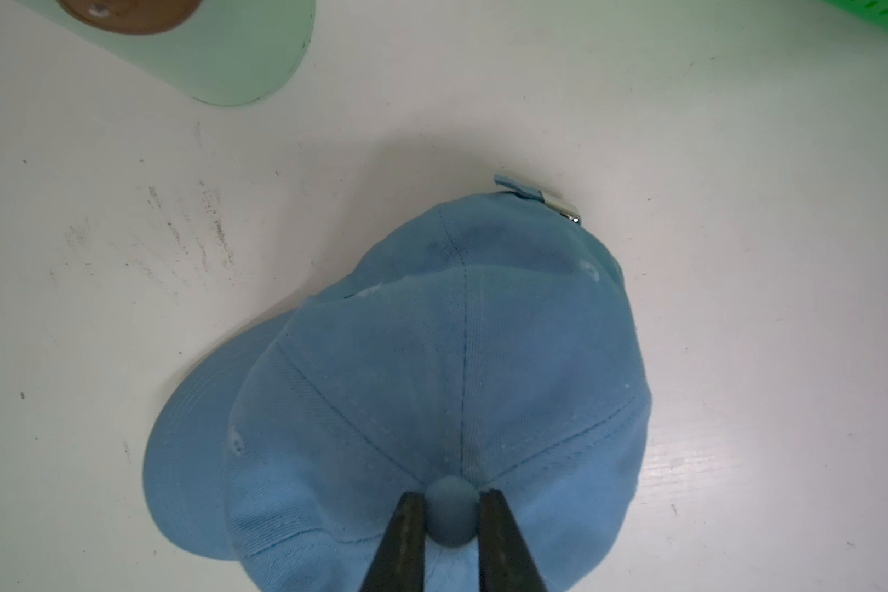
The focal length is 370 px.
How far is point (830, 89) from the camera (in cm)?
18.2
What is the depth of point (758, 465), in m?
0.20
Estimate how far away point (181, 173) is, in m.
0.23
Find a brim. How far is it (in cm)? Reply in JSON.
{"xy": [189, 434], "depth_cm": 23.6}
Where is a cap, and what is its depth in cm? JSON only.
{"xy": [452, 377], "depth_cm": 10.5}
